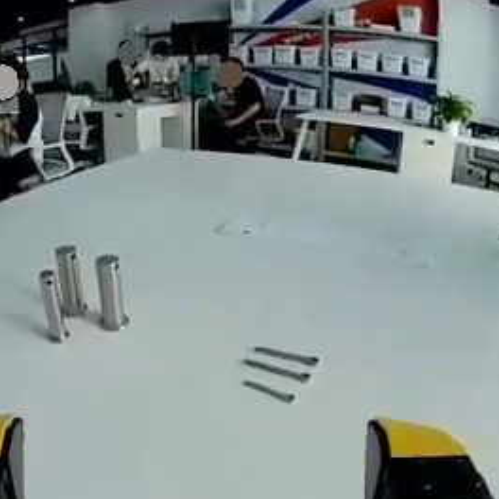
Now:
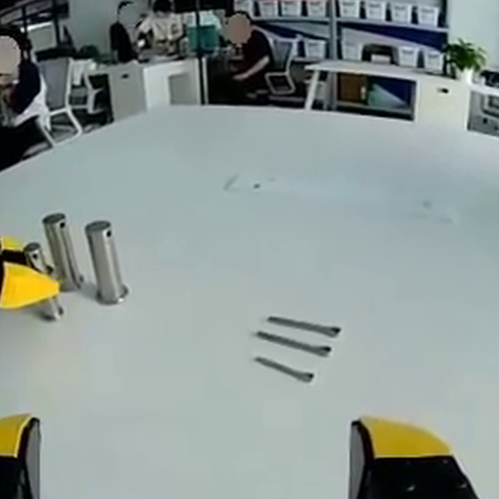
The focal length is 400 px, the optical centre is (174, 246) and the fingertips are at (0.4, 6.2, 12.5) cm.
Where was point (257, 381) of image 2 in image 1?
[243, 403]
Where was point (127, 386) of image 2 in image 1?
[127, 401]
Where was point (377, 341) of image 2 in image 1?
[352, 370]
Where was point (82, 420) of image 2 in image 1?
[79, 434]
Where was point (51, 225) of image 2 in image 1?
[63, 256]
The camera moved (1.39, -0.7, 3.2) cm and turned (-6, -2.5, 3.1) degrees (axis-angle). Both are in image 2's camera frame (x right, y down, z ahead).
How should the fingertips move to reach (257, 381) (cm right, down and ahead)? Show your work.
In image 1: (243, 403)
Lens distortion: too large to triangulate
Depth by eye ≈ 23.2 cm
Right of the camera ≈ 5.1 cm
Down from the camera ≈ 8.3 cm
From the fingertips = (right, down, depth) - fingertips = (5.1, 8.3, 23.2) - (0.4, 6.2, 12.5) = (4.7, 2.1, 10.7) cm
Between the fingers? no
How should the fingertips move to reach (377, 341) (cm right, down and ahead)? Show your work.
In image 1: (352, 370)
Lens distortion: too large to triangulate
Depth by eye ≈ 24.6 cm
Right of the camera ≈ 14.0 cm
Down from the camera ≈ 6.5 cm
From the fingertips = (right, down, depth) - fingertips = (14.0, 6.5, 24.6) - (0.4, 6.2, 12.5) = (13.6, 0.3, 12.1) cm
Between the fingers? no
